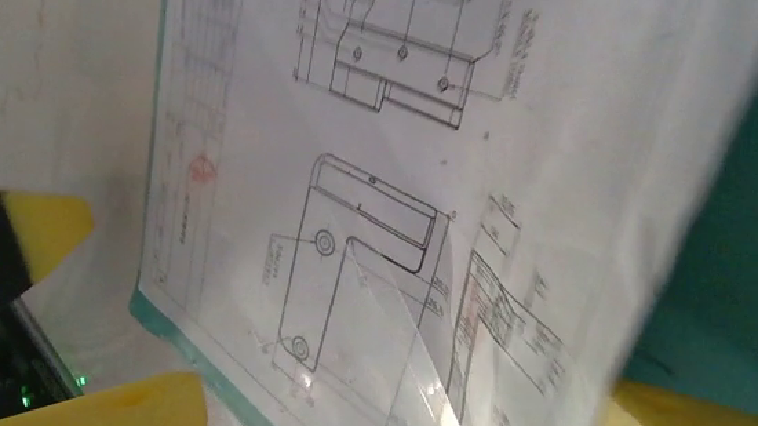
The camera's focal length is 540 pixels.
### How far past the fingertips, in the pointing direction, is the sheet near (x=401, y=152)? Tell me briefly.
Around 7.0 cm to go.

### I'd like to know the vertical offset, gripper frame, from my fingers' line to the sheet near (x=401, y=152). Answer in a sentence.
I'd say 1.9 cm up.

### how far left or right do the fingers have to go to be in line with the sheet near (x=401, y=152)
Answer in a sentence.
That's 0.2 cm right.

